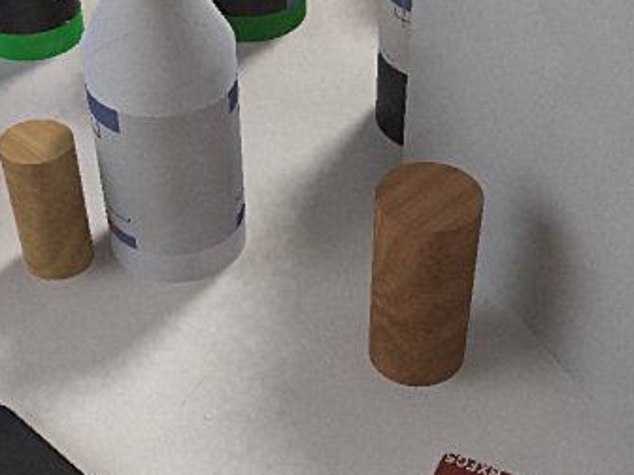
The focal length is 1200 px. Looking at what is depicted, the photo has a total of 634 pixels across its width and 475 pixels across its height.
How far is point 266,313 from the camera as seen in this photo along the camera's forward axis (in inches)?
19.04

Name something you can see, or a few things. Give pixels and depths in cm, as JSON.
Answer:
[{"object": "cylinder", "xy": [423, 272], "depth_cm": 41.5}, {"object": "bottle", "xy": [165, 108], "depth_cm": 44.1}]

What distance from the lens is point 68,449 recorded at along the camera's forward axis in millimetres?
432

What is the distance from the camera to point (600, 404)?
442mm

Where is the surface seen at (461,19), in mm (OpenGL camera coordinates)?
(55, 82, -455)

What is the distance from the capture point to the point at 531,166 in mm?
440

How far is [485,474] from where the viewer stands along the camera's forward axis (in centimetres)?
42.1

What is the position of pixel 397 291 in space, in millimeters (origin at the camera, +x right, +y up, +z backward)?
(29, -19, -425)

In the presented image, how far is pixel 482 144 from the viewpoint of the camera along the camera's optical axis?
468 millimetres

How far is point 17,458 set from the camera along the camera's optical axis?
0.418m

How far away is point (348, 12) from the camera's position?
0.656 metres
